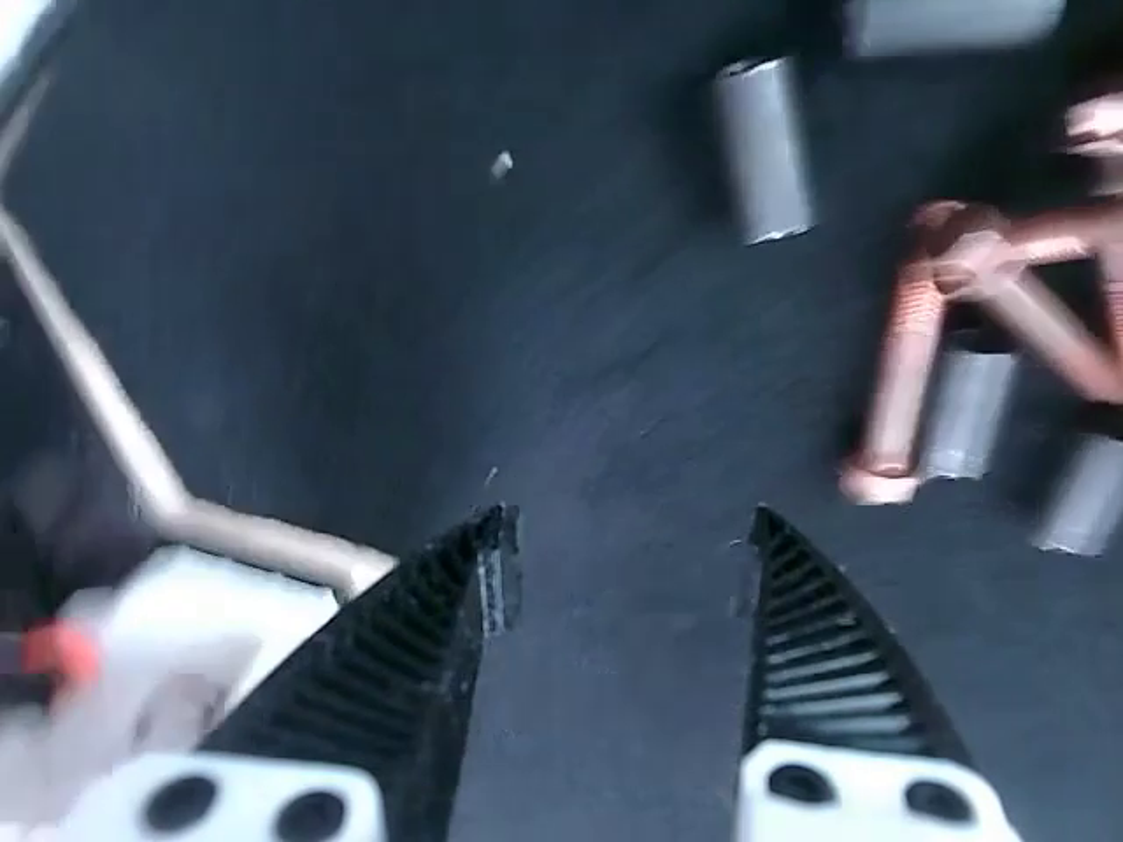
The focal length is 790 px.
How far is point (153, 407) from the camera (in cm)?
22.3
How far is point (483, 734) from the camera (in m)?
0.28
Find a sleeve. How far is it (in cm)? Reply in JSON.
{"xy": [971, 413], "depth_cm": 19.7}
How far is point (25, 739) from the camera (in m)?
0.23
